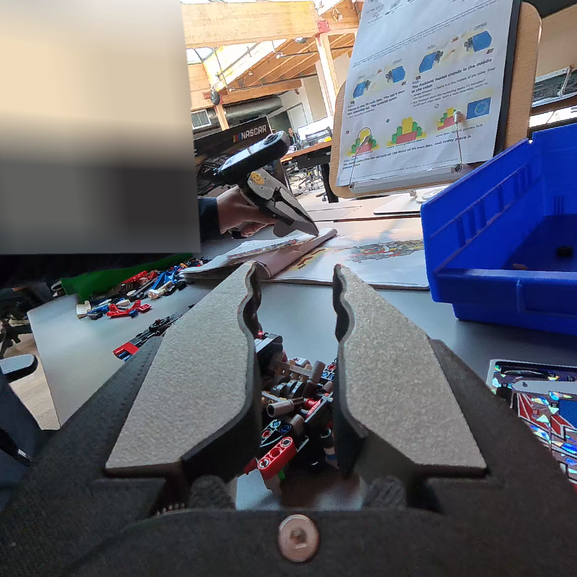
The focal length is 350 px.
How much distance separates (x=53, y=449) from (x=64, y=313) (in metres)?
0.802

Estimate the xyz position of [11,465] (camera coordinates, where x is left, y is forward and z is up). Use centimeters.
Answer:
(22.3, 27.9, -14.5)

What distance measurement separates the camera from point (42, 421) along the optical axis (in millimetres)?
1764

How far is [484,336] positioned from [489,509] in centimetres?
23.4

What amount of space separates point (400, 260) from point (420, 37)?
0.409 meters

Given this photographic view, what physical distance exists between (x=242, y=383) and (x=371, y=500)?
3.6cm

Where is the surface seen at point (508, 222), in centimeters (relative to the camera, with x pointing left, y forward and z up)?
(-23.1, 35.7, 6.6)

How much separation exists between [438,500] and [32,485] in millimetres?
70

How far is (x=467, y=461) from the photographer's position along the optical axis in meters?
0.062

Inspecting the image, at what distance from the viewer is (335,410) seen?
7.9cm

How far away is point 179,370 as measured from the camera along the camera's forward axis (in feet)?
0.273

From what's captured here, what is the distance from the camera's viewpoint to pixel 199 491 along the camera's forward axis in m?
0.057

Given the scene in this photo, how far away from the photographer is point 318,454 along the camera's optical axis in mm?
190

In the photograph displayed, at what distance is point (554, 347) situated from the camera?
225mm

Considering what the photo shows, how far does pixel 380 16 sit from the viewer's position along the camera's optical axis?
660mm

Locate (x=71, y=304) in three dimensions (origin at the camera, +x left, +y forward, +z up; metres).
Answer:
(0.491, 0.800, -0.042)

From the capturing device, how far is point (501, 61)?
0.484 m
